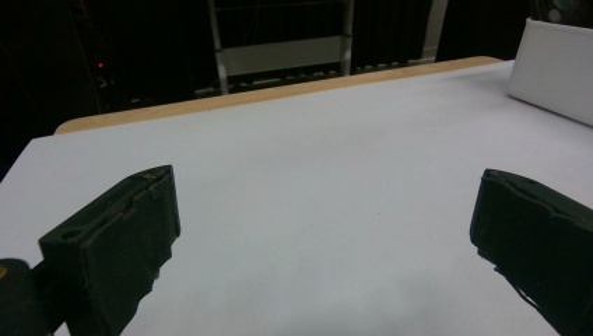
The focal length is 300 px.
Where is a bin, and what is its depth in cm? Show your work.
Pixel: (557, 69)
Edge pixels: (549, 109), (562, 25)
Size in pixels = √((562 - 549)² + (109 - 25)²) = 85 px
Actual size ≈ 9.3 cm
Distance = focal length · actual size / size in pixels = 300 · 9.3 / 85 = 32.8 cm
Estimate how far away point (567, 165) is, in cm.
27.8
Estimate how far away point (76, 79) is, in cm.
114.8
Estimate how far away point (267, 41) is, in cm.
176.8
